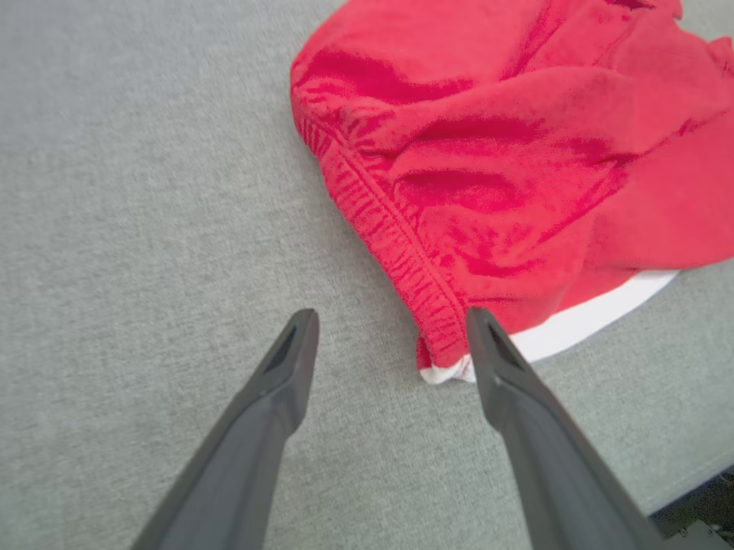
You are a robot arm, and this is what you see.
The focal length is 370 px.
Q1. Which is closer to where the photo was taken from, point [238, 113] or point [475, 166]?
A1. Point [475, 166]

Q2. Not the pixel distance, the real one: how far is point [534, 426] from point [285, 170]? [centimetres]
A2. 15.9 centimeters

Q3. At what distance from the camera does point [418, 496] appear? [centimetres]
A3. 15.0 centimeters

